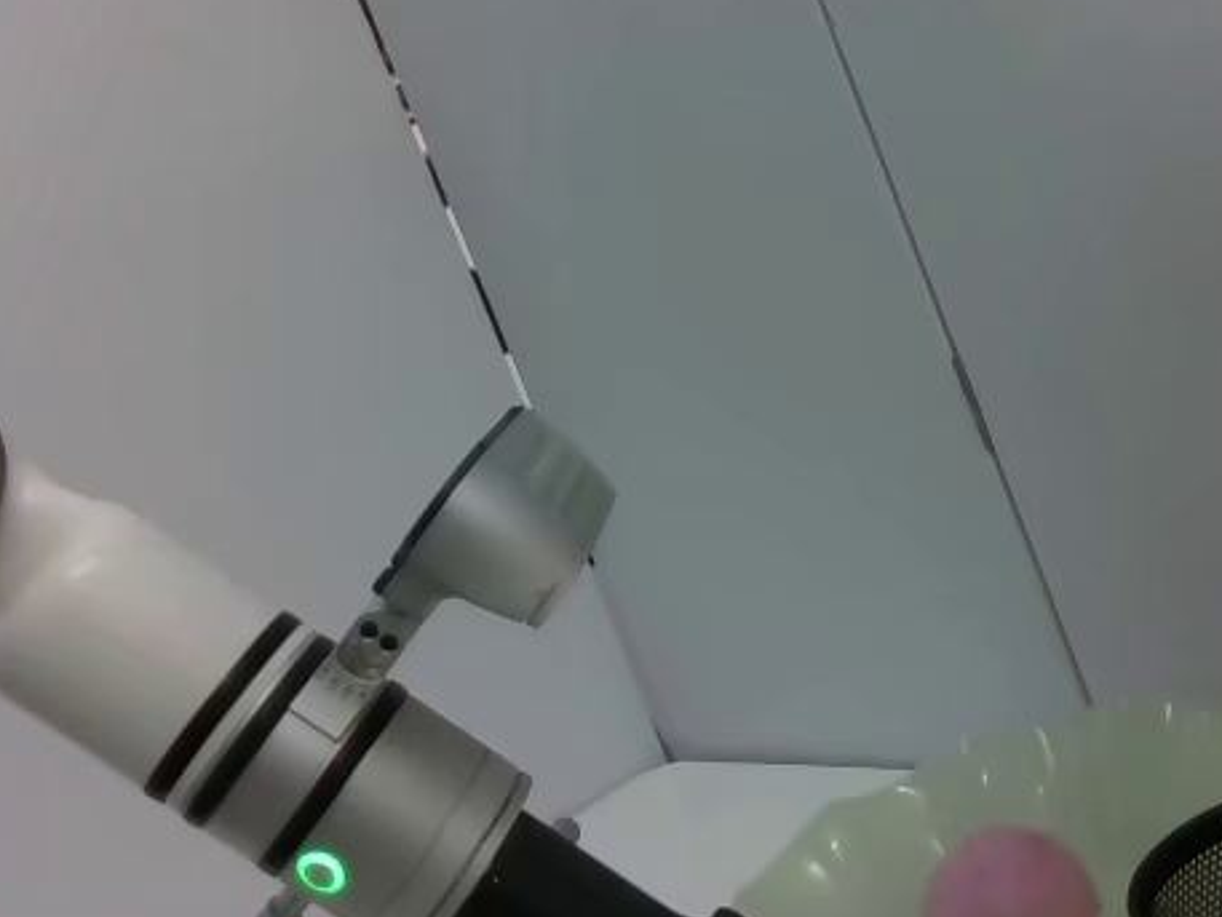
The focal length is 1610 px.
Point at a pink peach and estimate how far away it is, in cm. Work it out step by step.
Location: (1012, 894)
Endpoints: (926, 896), (1094, 896)
Span in the image = 1094 - 926 = 168 px
True span ≈ 6.3 cm
Distance from the camera = focal length · true span / span in the image = 1610 · 6.3 / 168 = 60.4 cm
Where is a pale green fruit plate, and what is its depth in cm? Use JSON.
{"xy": [1151, 765], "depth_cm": 64.0}
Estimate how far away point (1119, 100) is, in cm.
62.1
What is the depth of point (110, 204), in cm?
90.2
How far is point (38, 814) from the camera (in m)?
0.848
